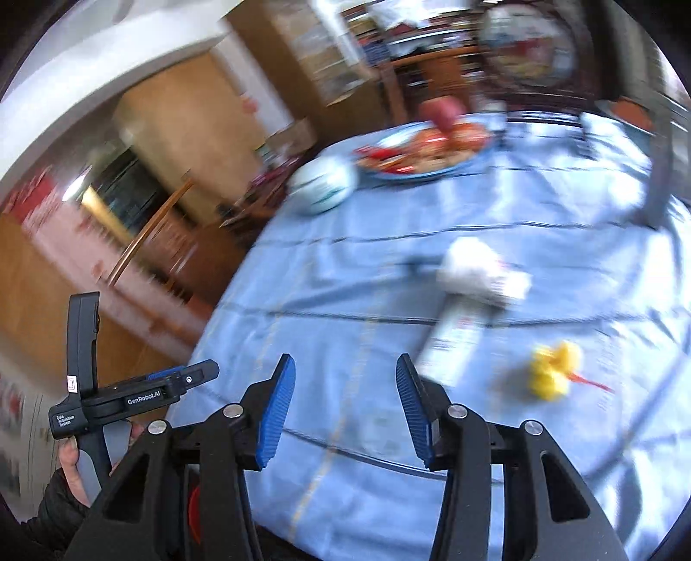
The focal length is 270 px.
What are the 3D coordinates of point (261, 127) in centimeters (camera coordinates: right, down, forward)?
(-84.1, -162.5, 213.0)

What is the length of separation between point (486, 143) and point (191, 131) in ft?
6.935

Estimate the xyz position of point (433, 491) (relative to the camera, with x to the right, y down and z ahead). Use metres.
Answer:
(0.078, 0.180, 0.184)

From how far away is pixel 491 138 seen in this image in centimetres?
40.3

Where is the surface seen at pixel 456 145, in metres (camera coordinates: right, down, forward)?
(0.212, -0.289, 0.429)

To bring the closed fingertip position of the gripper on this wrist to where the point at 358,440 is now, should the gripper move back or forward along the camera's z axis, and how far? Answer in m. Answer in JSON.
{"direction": "forward", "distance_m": 0.116}

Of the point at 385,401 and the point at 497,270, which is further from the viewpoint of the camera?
the point at 385,401

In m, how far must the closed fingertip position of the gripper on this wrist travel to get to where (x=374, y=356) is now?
0.177

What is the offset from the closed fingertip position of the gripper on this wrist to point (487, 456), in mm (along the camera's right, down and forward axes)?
(37, 8, -74)

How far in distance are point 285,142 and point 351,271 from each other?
218.7 cm

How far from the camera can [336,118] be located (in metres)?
1.994

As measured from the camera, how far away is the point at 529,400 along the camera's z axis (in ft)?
0.636

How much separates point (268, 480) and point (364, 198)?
0.505 m

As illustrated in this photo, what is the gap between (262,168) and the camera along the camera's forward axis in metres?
2.195

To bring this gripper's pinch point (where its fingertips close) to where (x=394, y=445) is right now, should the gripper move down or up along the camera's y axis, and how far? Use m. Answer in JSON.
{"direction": "down", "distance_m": 0.112}

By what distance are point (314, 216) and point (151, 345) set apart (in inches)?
60.09

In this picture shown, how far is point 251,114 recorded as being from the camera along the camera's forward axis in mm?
2008

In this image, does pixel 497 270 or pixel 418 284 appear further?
pixel 418 284

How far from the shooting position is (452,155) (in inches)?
17.02

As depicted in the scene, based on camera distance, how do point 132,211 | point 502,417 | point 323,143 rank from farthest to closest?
point 132,211 > point 323,143 > point 502,417

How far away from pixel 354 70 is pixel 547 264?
12.298ft

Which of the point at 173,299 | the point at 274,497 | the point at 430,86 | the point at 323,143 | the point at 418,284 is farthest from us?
the point at 323,143

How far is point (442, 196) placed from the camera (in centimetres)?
41.6

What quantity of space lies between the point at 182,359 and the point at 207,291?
0.999m

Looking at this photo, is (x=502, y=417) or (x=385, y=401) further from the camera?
(x=385, y=401)

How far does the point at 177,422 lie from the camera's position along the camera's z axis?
35.2cm

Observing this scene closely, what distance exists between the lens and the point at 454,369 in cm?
23.5
